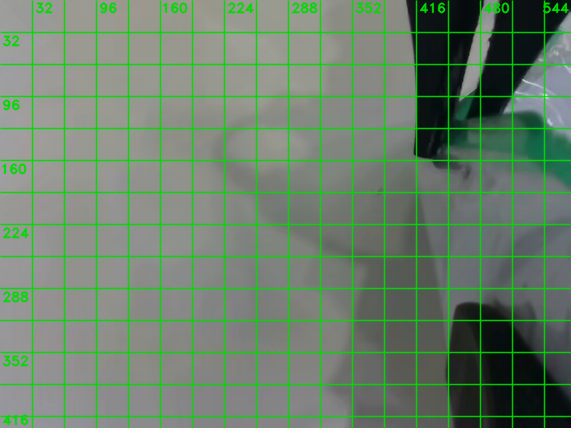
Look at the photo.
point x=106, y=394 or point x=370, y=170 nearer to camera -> point x=106, y=394
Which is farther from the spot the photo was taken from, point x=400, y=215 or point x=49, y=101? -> point x=49, y=101
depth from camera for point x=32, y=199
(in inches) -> 11.5 in
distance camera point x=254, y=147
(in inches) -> 12.1 in
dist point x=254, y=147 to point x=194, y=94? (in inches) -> 2.1 in
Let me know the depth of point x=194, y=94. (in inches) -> 12.8 in
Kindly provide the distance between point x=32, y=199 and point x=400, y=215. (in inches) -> 7.7 in
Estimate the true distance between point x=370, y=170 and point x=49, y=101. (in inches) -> 7.6 in
